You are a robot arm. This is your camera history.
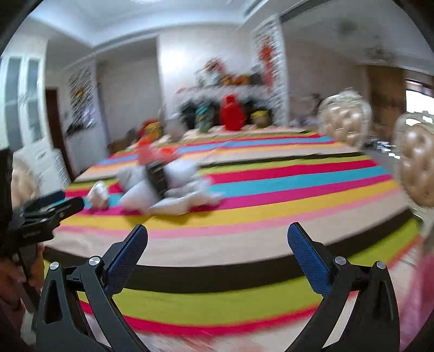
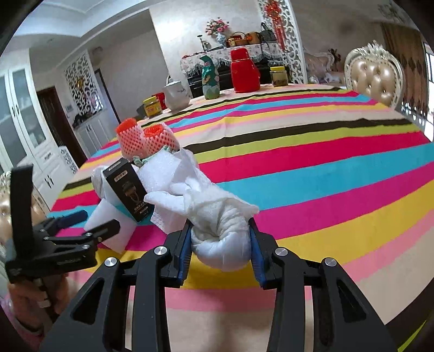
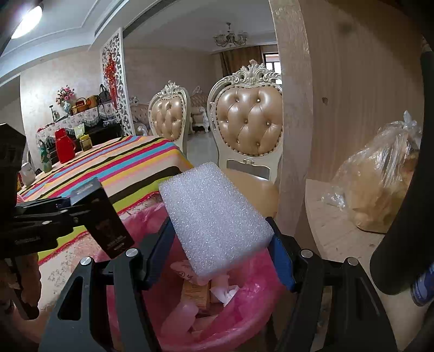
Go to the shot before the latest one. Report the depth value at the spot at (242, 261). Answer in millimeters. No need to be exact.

91

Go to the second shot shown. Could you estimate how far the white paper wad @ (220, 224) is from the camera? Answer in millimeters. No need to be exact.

102

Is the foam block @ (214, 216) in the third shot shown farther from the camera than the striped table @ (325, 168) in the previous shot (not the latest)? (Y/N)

N.

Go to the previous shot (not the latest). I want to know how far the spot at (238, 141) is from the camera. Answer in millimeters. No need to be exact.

339

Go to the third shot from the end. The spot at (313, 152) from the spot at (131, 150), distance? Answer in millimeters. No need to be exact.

926

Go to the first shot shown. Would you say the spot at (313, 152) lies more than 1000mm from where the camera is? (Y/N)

N.

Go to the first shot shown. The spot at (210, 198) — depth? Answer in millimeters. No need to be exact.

318

